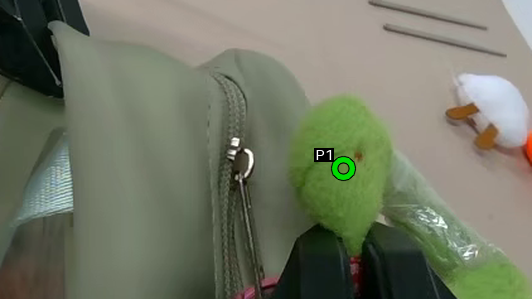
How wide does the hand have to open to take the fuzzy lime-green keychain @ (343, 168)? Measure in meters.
About 0.019 m.
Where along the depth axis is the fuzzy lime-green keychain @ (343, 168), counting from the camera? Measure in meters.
Its depth is about 0.089 m.
